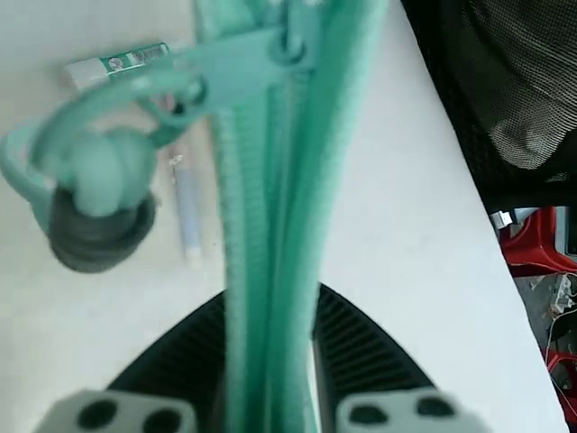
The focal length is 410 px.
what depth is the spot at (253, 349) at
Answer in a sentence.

It's about 0.097 meters away.

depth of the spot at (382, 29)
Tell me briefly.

About 0.429 meters from the camera.

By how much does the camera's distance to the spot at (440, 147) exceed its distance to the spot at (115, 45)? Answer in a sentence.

I'd say 0.173 meters.

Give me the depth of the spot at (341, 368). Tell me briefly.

Roughly 0.094 meters from the viewpoint.

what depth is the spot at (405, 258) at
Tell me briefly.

Roughly 0.410 meters.

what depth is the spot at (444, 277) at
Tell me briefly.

0.437 meters or so.

